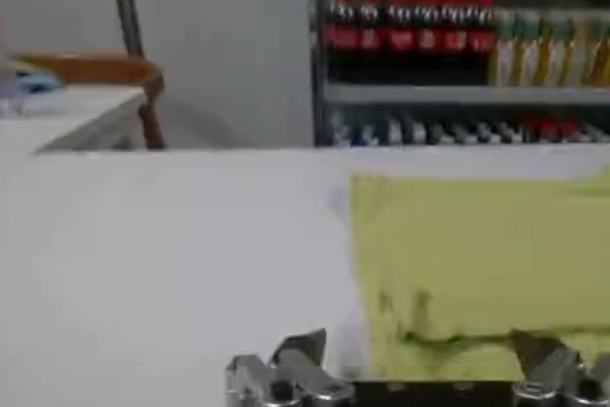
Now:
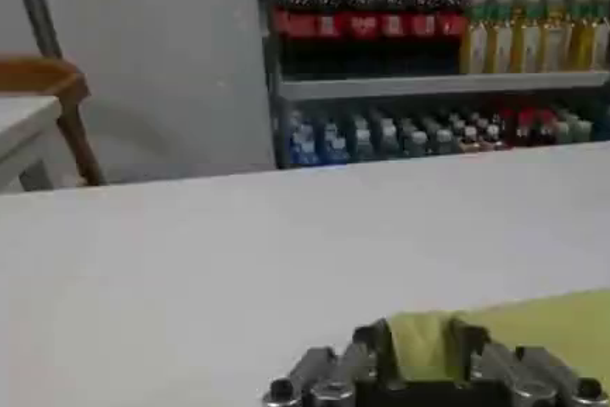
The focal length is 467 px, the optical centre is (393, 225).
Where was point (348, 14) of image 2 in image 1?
[388, 28]
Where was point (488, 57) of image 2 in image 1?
[514, 71]
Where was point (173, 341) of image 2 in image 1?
[218, 238]
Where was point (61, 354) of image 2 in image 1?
[151, 238]
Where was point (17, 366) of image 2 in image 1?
[127, 242]
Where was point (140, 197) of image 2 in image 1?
[202, 160]
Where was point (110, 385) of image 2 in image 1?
[179, 254]
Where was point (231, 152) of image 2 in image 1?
[280, 148]
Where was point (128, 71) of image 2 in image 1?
[197, 71]
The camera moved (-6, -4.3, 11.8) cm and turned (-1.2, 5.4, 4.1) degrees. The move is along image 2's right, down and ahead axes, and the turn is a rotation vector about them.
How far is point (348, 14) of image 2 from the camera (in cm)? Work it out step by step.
In image 1: (388, 28)
Lens distortion: small
Without the rotation = (388, 28) rotated by (1.2, -5.4, -4.1) degrees = (329, 17)
Disparity in x = 329 - 348 = -19 px
Pixels from centre = 329 - 393 = -64 px
Depth = (focal length × move right - pixels from centre × move ahead) / disparity = (467 × (-6) - (-64) × 11.8) / (-19) = (-2802 - (-755.2)) / (-19) = -2046.8 / (-19) = 107.7 cm
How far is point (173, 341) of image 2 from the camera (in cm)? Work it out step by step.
In image 1: (218, 238)
Lens distortion: small
Without the rotation = (218, 238) rotated by (1.2, -5.4, -4.1) degrees = (167, 243)
Disparity in y = 243 - 341 = -98 px
Pixels from centre = 243 - 225 = 18 px
Depth = (focal length × move down - pixels from centre × move ahead) / disparity = (467 × (-4.3) - 18 × 11.8) / (-98) = (-2008.1 - 212.4) / (-98) = -2220.5 / (-98) = 22.7 cm
